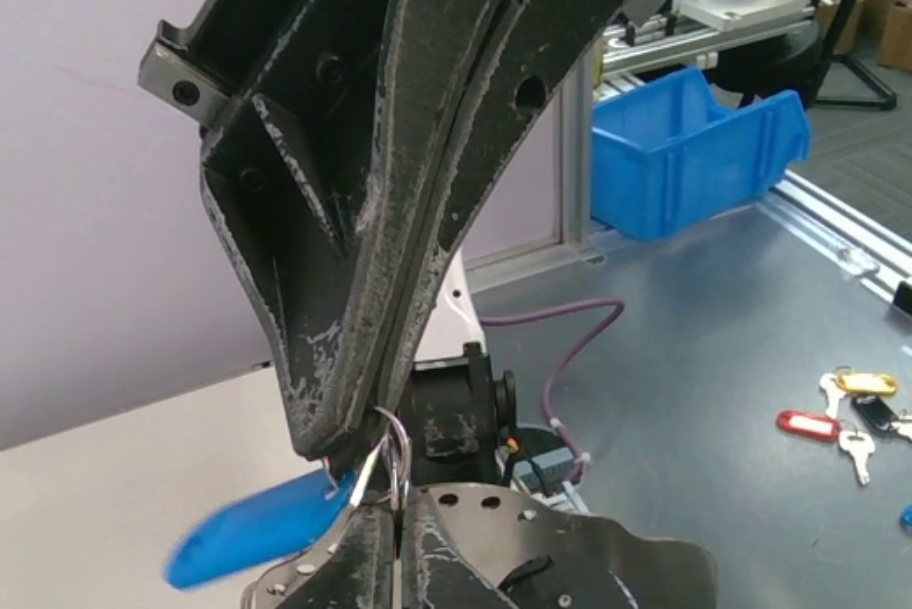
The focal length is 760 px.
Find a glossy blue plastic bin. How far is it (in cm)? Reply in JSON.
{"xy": [695, 155], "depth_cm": 77.9}
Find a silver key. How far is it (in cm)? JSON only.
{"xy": [855, 441], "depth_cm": 59.7}
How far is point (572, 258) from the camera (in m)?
0.840
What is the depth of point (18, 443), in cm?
83.1
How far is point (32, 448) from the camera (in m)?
0.751
